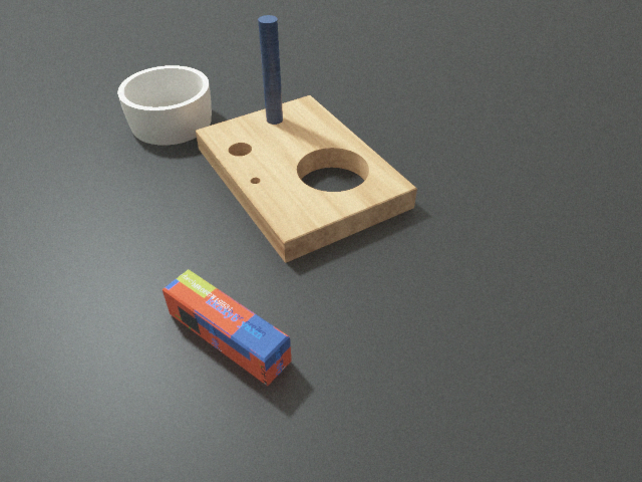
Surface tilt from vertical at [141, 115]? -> 1 deg
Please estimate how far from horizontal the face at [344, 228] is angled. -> 90 deg
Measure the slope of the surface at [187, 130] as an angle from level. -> 83 deg
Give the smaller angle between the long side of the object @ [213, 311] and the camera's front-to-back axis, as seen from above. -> 52 deg
